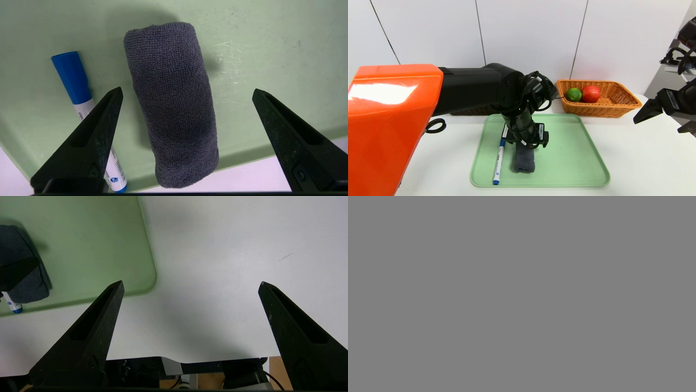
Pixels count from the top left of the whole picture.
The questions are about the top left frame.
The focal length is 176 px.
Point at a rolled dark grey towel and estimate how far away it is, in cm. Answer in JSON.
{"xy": [174, 109], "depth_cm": 11.2}
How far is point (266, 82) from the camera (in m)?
0.17
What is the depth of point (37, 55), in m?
0.13
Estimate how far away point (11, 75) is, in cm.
13.5
